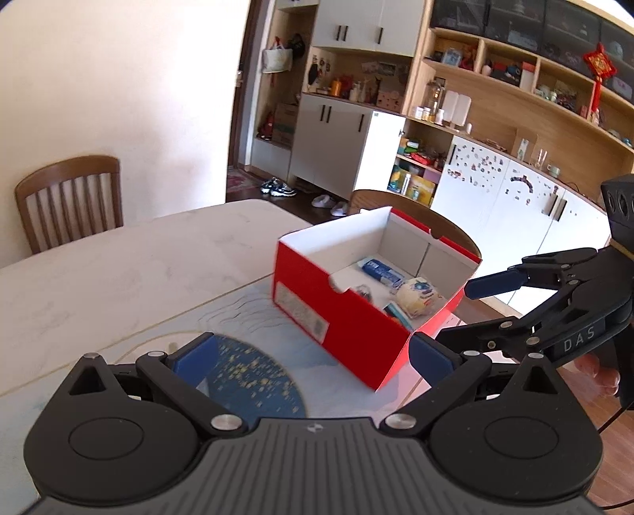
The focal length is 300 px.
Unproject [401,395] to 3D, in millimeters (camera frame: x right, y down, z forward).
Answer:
(109, 164, 331)

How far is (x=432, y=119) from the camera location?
1868mm

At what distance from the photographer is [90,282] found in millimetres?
376

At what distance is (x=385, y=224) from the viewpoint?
22.40 inches

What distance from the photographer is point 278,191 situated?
8.698 ft

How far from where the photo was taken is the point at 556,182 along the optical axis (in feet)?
4.17

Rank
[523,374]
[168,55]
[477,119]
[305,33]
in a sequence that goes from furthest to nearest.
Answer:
[305,33] > [477,119] > [168,55] > [523,374]

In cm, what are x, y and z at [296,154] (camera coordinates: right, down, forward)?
(-16.1, -100.2, 259.7)

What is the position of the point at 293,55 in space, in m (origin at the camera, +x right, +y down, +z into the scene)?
(-0.213, -2.137, 2.495)

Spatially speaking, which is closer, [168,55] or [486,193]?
[168,55]

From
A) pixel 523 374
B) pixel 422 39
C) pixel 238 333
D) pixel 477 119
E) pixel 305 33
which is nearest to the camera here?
pixel 523 374

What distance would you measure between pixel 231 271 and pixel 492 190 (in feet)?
5.72

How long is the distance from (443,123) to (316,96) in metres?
1.08

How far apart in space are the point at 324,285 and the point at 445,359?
0.809 ft

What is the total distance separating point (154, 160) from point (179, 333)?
100.4cm

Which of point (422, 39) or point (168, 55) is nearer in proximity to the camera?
point (168, 55)

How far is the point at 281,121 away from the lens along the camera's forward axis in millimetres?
2603

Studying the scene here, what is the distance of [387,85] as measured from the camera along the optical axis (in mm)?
2062

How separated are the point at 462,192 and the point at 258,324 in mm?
1785

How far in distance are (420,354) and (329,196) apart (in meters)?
2.55

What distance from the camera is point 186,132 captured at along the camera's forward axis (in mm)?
1097

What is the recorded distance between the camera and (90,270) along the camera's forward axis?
39.7 cm

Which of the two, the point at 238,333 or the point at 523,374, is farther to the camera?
the point at 238,333
